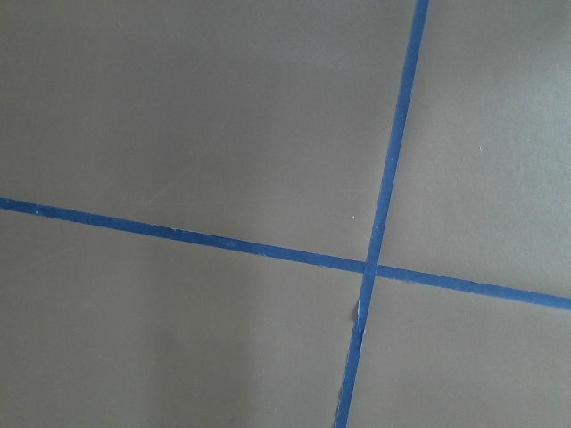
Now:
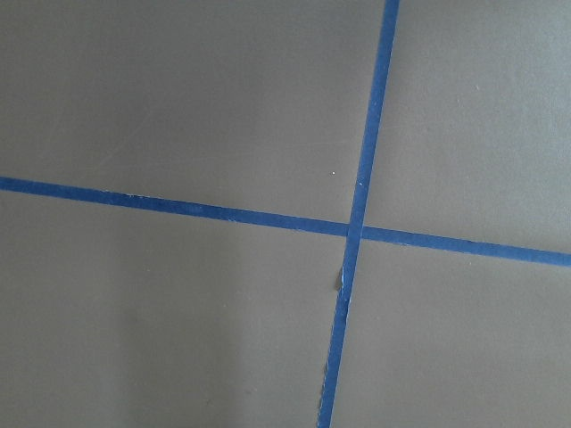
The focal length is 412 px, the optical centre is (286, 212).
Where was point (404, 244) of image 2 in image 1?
[414, 282]
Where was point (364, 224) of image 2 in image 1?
[379, 263]
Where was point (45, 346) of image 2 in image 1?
[89, 361]
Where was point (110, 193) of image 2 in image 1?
[157, 226]
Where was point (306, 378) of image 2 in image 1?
[322, 401]
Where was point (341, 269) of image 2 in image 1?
[357, 302]
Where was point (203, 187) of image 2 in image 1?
[239, 225]
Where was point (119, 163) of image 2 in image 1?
[167, 201]
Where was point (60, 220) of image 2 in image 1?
[111, 248]
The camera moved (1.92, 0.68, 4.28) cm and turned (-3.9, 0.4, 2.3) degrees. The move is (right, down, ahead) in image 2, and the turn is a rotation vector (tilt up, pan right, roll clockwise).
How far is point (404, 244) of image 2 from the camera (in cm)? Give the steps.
Same point in image 1: (414, 282)
Lens distortion: small
Corrected for the turn = (414, 282) rotated by (3.9, -0.4, -2.3) degrees = (412, 248)
Parallax in x = 412 - 404 = 8 px, too small to triangulate
Estimated depth: about 31.1 cm
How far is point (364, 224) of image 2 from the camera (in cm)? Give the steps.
Same point in image 1: (379, 263)
Lens distortion: small
Corrected for the turn = (379, 263) rotated by (3.9, -0.4, -2.3) degrees = (377, 231)
Parallax in x = 377 - 364 = 13 px
Pixels from centre = 377 - 286 = 91 px
Depth = (focal length * move right - pixels from centre * move ahead) / parallax = (412 * 1.92 - 91 * 4.28) / 13 = (791.04 - 389.48) / 13 = 401.56 / 13 = 30.9 cm
